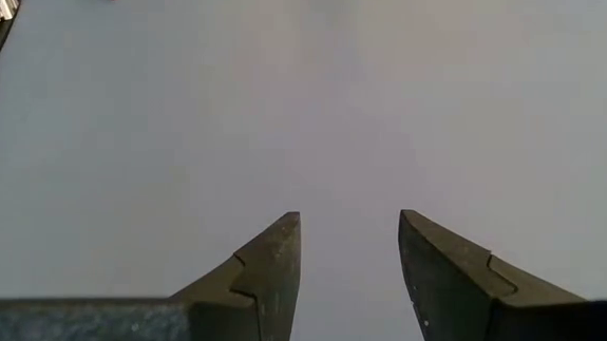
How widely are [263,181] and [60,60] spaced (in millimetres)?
246

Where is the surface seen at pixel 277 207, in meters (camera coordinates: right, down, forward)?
(-0.016, 0.023, 0.213)

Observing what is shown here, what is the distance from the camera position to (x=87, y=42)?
32.9 centimetres

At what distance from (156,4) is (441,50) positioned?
275 millimetres

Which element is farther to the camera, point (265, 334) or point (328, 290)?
point (328, 290)

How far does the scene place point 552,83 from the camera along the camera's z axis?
0.741ft

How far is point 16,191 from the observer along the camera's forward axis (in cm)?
25.3

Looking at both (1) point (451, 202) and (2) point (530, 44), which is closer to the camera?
(1) point (451, 202)

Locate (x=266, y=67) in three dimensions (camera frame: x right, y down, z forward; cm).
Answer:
(-2.9, -8.3, 27.5)

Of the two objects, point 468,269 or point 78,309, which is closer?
point 78,309

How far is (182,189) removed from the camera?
0.231m

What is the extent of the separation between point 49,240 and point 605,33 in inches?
16.32

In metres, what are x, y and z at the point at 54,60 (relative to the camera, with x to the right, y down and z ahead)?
(-0.230, -0.102, 0.323)

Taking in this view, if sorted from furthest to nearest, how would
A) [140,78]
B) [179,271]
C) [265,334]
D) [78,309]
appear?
[140,78], [179,271], [265,334], [78,309]

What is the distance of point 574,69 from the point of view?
0.751 ft

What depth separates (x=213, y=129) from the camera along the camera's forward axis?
252 millimetres

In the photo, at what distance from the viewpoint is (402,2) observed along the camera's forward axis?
28.9 cm

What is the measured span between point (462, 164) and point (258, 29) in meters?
0.205

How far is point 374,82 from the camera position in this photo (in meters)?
0.250

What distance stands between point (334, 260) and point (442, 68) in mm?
161

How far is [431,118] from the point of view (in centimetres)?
22.8

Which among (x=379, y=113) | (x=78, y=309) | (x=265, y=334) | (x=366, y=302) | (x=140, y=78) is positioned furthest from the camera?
(x=140, y=78)

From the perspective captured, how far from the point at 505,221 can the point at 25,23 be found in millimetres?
472
